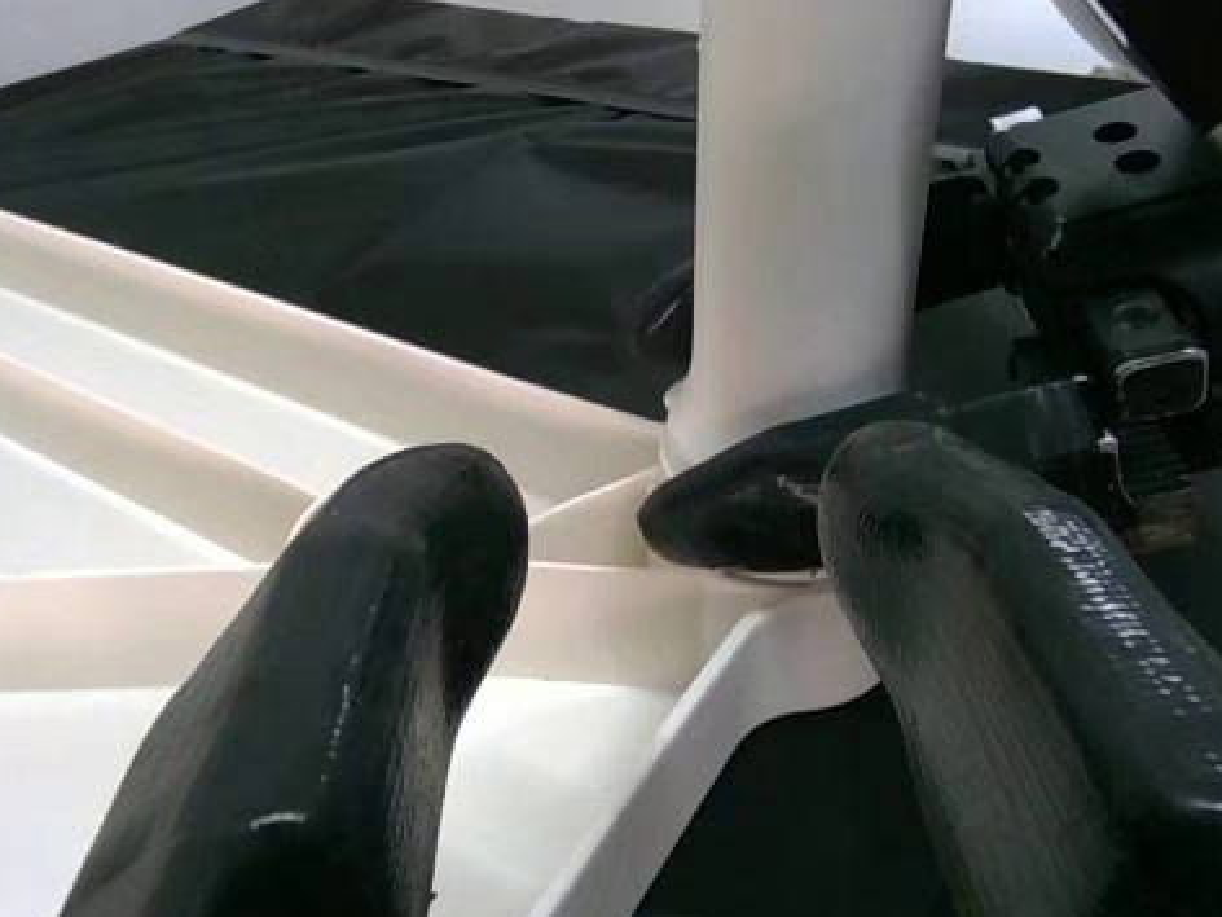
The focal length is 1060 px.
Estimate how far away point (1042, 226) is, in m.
0.15
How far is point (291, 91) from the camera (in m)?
0.46
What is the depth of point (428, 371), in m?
0.22
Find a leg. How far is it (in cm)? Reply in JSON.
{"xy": [814, 102], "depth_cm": 13.8}
